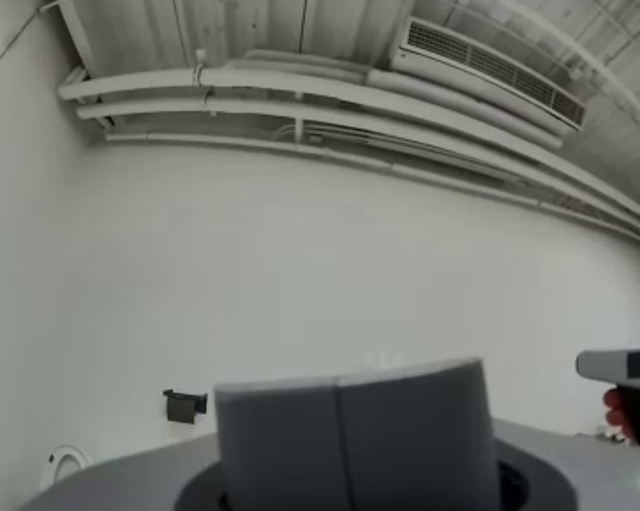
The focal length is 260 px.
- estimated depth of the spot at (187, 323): 124 cm
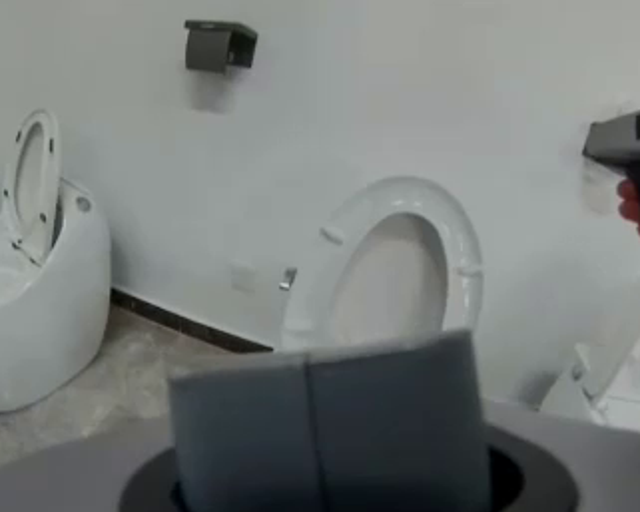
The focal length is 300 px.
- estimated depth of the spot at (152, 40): 76 cm
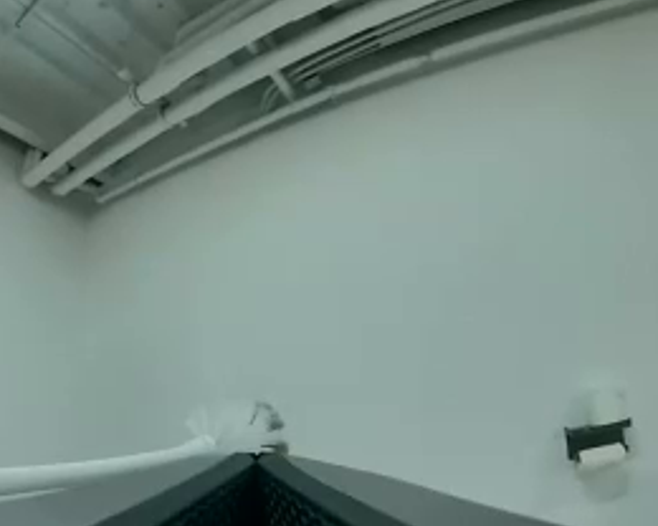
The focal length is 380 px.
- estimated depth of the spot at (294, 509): 8 cm
